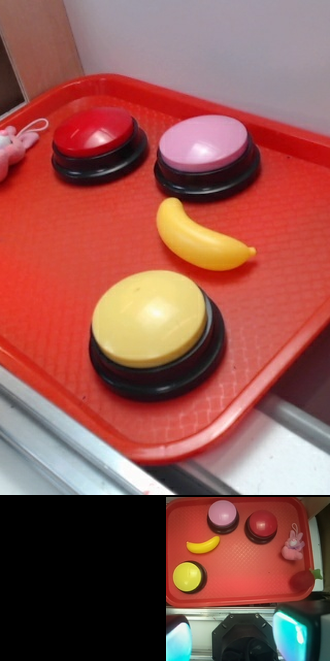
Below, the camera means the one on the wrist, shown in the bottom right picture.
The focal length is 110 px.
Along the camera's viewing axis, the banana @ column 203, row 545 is 27 cm out.
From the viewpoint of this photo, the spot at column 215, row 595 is 30 cm away.
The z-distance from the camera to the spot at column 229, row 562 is 30 cm.
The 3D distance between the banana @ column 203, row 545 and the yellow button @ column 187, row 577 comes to 9 cm.
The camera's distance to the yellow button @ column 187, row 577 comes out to 25 cm.
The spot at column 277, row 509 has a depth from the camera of 33 cm.
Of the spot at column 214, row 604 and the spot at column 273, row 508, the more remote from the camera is the spot at column 273, row 508.
